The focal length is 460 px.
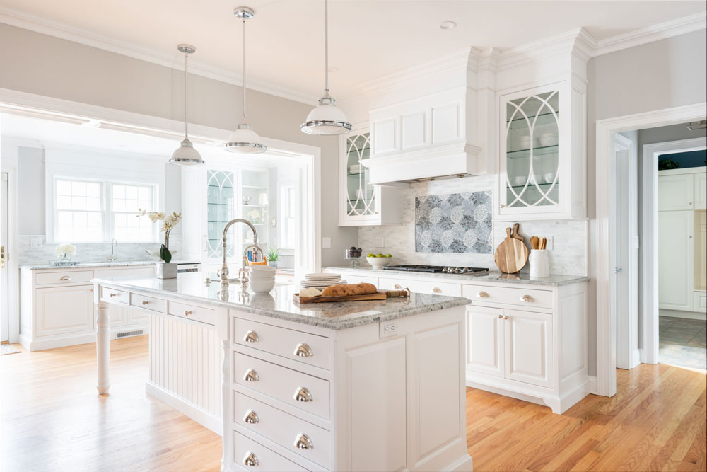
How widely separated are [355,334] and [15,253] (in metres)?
5.52

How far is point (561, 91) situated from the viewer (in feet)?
11.5

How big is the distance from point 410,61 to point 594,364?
114 inches

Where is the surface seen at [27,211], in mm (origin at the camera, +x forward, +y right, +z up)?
(5785, -4098, 303)

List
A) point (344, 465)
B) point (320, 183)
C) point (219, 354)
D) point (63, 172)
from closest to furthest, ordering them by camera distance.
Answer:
point (344, 465), point (219, 354), point (320, 183), point (63, 172)

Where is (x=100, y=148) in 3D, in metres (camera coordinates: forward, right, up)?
(6.33, -3.49, 1.20)

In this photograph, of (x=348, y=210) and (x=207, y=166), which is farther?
(x=207, y=166)

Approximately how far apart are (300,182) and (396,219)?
3.78 feet

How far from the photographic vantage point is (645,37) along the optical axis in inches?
131

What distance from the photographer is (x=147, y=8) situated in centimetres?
305

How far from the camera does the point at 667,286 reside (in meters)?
1.47

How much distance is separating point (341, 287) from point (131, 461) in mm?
1576

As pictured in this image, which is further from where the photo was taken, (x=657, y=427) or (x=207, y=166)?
(x=207, y=166)

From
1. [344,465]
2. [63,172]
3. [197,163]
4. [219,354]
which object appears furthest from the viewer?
[63,172]

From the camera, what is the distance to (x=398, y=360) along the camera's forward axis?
2.07 metres

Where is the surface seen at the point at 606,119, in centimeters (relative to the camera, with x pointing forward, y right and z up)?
(353, 195, 90)

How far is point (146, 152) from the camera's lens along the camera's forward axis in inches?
262

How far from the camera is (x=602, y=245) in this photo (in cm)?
351

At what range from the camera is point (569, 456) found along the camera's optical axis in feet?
8.53

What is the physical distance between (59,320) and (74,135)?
2.21 meters

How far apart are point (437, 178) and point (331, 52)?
152cm

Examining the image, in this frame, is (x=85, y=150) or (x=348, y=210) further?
(x=85, y=150)

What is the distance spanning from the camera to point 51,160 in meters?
5.93
